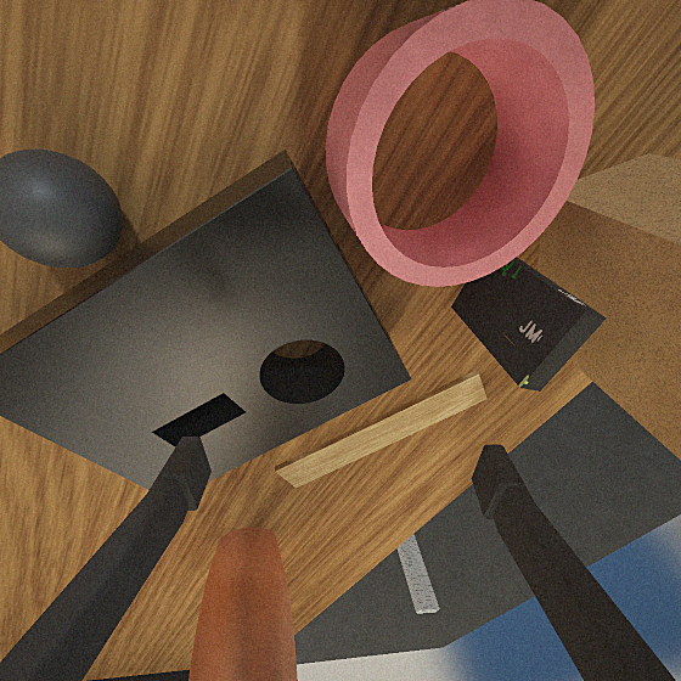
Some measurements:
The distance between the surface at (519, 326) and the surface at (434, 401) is 4.6 in.
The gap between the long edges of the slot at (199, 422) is 0.8 in.
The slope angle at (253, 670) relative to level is 89 deg.
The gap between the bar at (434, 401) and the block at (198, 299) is 2.6 in.
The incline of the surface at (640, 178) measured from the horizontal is 90 deg.
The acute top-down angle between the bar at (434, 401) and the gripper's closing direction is 27 deg.
